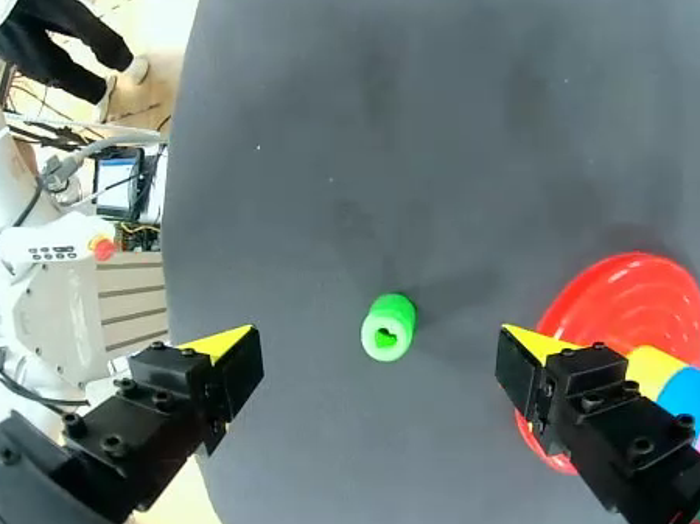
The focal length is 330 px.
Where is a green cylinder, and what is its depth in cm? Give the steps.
Position in the image: (386, 328)
Edges: (367, 317), (410, 338)
Apparent size = √((410 - 367)² + (338 - 317)²) = 48 px
Actual size ≈ 2.2 cm
Depth = focal length × actual size / apparent size = 330 × 2.2 / 48 = 15.1 cm
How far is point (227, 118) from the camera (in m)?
0.221
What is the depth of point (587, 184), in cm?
19.0
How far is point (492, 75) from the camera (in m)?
0.203
